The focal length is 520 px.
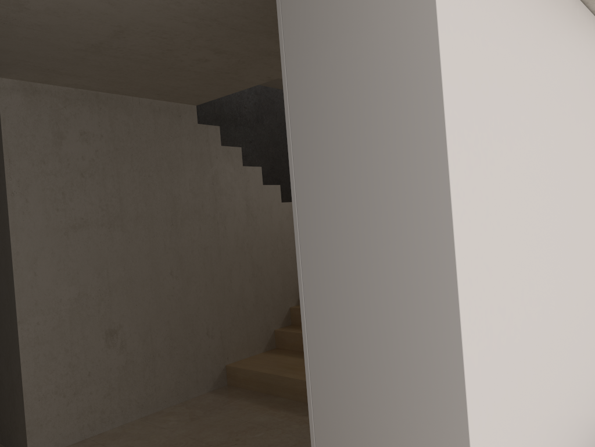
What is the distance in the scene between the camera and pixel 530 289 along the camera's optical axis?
1.91m

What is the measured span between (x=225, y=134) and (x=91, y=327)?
2.82 m

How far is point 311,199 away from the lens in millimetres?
1786

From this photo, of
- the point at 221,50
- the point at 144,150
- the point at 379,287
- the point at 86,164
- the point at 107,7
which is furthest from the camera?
the point at 144,150

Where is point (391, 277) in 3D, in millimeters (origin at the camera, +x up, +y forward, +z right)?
(-168, 1591, 290)

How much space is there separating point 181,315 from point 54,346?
105 cm

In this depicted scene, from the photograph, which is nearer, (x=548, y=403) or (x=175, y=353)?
(x=548, y=403)

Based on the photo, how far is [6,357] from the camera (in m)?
3.51

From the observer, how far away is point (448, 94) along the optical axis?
147 cm

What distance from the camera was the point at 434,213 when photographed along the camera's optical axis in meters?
1.48

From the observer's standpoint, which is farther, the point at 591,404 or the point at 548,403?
the point at 591,404

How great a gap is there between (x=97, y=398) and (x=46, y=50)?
2.38m

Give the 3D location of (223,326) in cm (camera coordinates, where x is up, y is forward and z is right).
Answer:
(-93, 464, -66)

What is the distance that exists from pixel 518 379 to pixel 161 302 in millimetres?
3036

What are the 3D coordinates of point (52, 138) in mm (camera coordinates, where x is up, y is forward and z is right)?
(592, 3584, -1703)

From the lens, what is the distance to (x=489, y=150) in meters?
1.68

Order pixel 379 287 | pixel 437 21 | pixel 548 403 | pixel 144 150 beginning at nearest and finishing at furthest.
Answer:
pixel 437 21
pixel 379 287
pixel 548 403
pixel 144 150

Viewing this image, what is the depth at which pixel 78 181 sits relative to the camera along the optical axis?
3.71 metres

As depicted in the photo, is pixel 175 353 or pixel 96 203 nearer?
pixel 96 203

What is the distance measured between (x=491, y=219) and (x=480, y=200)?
104 mm

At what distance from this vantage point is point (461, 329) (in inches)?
57.1

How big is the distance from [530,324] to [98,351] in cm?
301

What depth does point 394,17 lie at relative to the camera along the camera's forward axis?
1.53 metres
